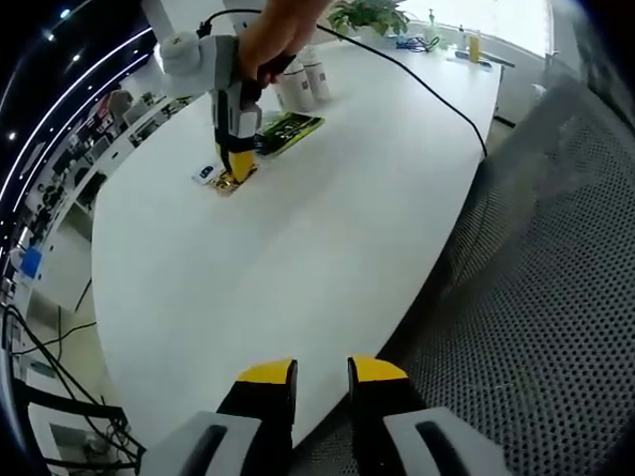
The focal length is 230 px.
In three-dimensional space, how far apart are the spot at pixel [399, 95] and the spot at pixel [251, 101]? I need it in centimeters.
I get 29.1 cm.
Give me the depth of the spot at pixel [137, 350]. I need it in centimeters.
Depth: 17.0 cm.
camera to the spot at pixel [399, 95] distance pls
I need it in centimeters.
Around 34.8 cm.
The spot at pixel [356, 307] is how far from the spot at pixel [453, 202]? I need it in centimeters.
Best guess: 13.8 cm.
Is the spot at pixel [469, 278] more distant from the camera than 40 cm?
nope
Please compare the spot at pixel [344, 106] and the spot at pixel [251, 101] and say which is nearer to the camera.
The spot at pixel [251, 101] is in front.
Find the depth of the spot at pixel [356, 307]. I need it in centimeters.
The depth is 15.7 cm.
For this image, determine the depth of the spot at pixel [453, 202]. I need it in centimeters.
18.9 cm.
